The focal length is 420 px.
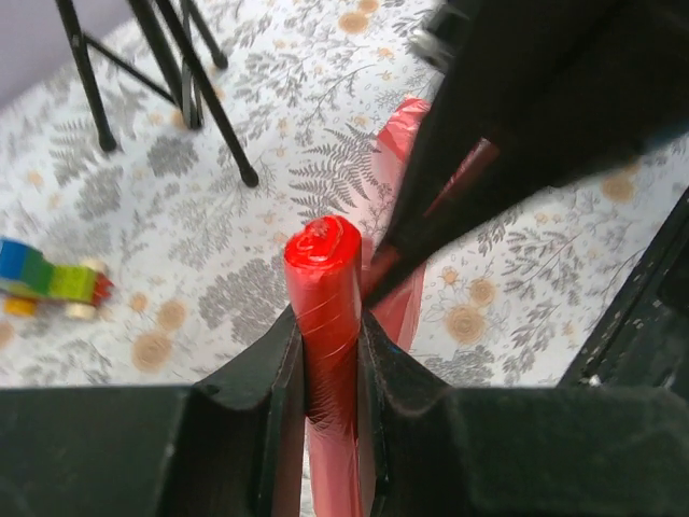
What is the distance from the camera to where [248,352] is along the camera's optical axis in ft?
0.318

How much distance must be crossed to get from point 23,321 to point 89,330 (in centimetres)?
7.2

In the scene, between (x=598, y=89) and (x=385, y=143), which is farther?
(x=385, y=143)

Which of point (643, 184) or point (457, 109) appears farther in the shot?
point (643, 184)

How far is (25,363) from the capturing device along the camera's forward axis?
1.388 ft

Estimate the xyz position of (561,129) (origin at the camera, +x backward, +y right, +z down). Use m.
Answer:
(-0.095, 0.051, -0.030)

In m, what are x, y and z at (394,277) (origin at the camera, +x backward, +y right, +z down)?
(-0.143, 0.020, 0.005)

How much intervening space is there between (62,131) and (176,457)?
608 millimetres

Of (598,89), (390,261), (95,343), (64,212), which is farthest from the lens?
(64,212)

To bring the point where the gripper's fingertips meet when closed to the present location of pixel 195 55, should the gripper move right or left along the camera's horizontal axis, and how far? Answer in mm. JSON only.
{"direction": "left", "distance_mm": 117}

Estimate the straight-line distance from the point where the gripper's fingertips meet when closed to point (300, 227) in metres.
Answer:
0.336

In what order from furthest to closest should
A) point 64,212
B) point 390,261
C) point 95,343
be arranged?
point 64,212
point 95,343
point 390,261

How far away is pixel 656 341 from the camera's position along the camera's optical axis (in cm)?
44.4

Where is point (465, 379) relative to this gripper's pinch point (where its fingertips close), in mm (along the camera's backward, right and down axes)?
(-277, 133, 101)

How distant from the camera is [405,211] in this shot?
0.421 ft

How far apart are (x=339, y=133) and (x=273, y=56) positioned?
148 mm

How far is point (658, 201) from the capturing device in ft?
1.631

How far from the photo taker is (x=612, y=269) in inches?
18.46

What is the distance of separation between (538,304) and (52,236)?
54.3 centimetres

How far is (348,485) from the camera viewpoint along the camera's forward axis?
5.46 inches

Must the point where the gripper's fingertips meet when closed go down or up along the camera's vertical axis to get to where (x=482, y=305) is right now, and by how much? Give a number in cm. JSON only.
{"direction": "down", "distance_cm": 2.8}

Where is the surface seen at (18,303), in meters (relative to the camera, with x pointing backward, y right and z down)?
(-0.421, -0.320, 0.041)

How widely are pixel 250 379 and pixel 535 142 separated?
3.32 inches

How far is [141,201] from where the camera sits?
485 millimetres

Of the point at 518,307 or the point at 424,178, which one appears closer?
the point at 424,178

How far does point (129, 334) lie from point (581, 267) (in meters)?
0.495

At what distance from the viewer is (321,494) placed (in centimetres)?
14.7
